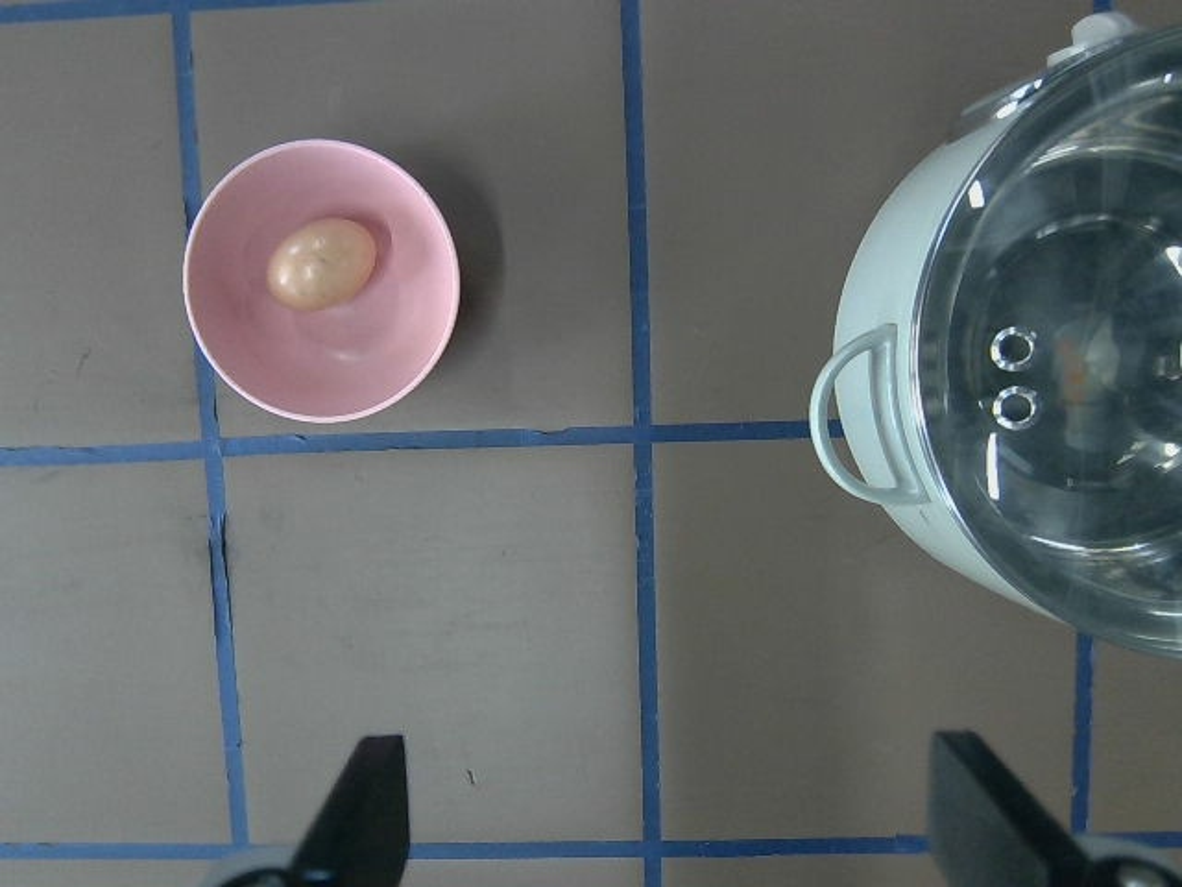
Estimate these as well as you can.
Between the pot and the egg, the one more in the foreground is the pot.
The real-world width of the bowl is close to 13 cm.
The egg is roughly 6 cm across.
